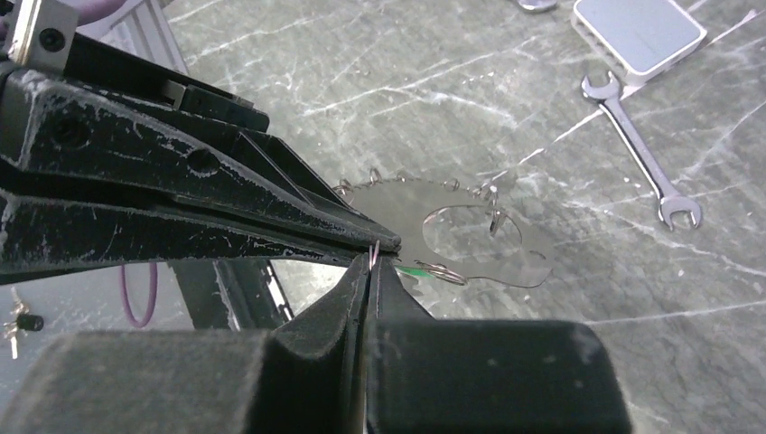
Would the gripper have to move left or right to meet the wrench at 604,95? Right
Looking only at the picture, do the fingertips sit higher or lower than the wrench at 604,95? Lower
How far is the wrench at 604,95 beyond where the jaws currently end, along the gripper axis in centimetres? Roughly 26 cm
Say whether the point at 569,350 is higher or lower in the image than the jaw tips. Lower
